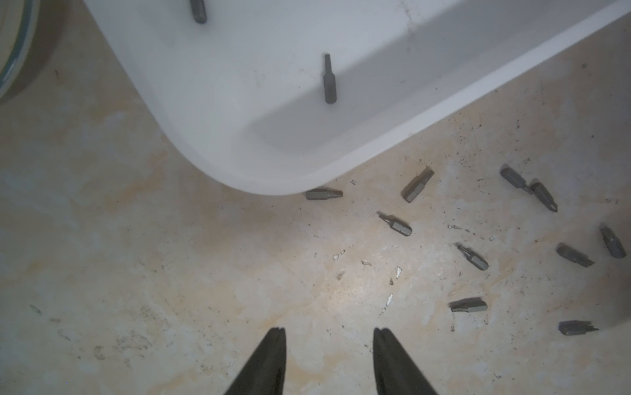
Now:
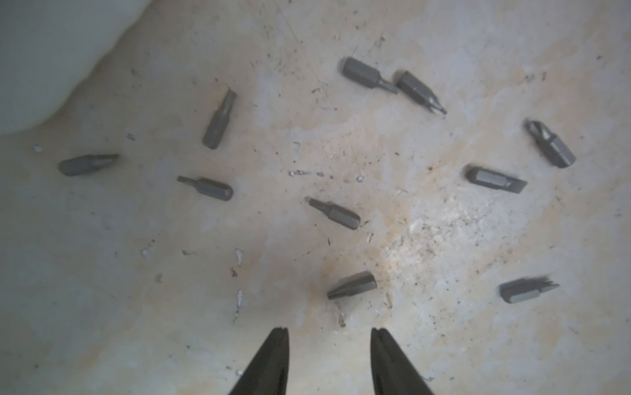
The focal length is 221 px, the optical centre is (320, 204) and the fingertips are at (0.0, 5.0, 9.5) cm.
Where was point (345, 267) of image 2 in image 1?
[465, 292]
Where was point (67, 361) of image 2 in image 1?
[252, 321]
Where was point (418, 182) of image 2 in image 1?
[526, 248]
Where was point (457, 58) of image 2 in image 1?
[569, 180]
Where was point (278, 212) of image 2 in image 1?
[433, 249]
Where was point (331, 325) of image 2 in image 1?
[445, 329]
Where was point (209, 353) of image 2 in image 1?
[356, 333]
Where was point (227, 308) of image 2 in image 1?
[378, 305]
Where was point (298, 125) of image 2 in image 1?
[463, 198]
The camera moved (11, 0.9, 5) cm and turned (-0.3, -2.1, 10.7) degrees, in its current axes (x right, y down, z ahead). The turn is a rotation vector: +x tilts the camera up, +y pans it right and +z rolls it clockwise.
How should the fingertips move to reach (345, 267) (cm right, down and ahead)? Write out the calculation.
In image 1: (465, 292)
Lens distortion: small
Without the rotation = (465, 292) rotated by (0.3, 2.1, -10.7) degrees = (491, 263)
Parallax in x = 491 − 345 = 146 px
Pixels from centre = 491 − 320 = 171 px
Depth = (focal length × move right − pixels from centre × move ahead) / parallax = (221 × 11 − 171 × 5) / 146 = (2431 − 855) / 146 = 1576 / 146 = 10.8 cm
Right of the camera ≈ 1.3 cm
Down from the camera ≈ 2.9 cm
From the fingertips = (right, down, depth) − fingertips = (1.3, 2.9, 10.8) − (0.0, 5.0, 9.5) = (1.3, -2.1, 1.3) cm
If I closed now, would that point be between the fingertips? no
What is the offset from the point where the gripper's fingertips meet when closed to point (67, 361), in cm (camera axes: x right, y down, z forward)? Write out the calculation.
In image 1: (252, 321)
Lens distortion: small
Without the rotation = (252, 321) rotated by (0.3, 2.1, -10.7) degrees = (283, 328)
Parallax in x = 283 − 67 = 216 px
Pixels from centre = 283 − 320 = -37 px
Depth = (focal length × move right − pixels from centre × move ahead) / parallax = (221 × 11 − (-37) × 5) / 216 = (2431 − (-185)) / 216 = 2616 / 216 = 12.1 cm
Right of the camera ≈ -13.9 cm
Down from the camera ≈ 8.1 cm
From the fingertips = (right, down, depth) − fingertips = (-13.9, 8.1, 12.1) − (0.0, 5.0, 9.5) = (-13.9, 3.1, 2.6) cm
If I closed now, would that point be between the fingertips? no
